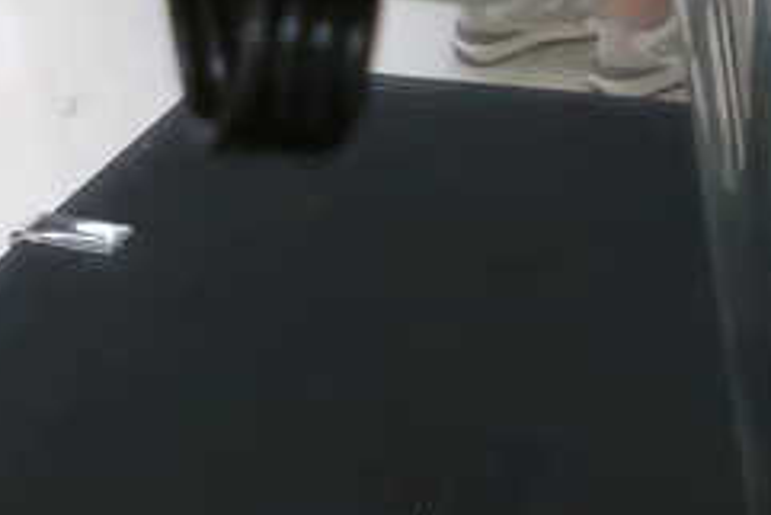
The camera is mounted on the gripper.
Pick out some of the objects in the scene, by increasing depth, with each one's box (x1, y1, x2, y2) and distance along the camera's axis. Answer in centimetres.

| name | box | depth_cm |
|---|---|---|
| clear plastic clip | [13, 214, 134, 256] | 74.6 |
| white sneaker | [589, 16, 688, 99] | 222.7 |

